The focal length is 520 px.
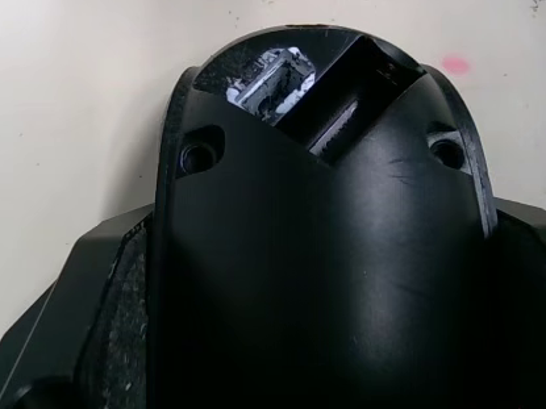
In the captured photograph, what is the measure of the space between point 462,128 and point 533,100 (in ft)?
0.134

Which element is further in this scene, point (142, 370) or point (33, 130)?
point (33, 130)

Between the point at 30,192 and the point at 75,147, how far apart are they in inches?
0.50

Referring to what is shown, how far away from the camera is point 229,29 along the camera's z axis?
12.0 cm

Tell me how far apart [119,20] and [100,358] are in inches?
3.38

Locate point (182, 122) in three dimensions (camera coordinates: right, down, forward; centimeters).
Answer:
(-1.6, -1.4, 9.0)

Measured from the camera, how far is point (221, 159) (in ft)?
0.282

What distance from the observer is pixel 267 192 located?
84mm

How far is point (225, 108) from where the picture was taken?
9.0cm

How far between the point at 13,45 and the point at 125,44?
26 millimetres

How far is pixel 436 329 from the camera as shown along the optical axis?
0.263 feet

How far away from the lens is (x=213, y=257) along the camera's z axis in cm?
8.1

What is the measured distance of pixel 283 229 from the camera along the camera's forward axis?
0.269 ft

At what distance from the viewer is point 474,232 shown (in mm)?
86

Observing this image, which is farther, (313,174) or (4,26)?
(4,26)

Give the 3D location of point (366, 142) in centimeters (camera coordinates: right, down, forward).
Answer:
(1.6, -1.0, 8.8)

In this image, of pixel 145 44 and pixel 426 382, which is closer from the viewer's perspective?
pixel 426 382

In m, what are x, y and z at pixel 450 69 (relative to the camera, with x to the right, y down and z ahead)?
(0.043, -0.033, 0.123)

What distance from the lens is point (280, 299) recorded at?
79 mm

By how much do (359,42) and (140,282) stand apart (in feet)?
0.194

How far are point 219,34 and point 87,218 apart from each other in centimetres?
5.1
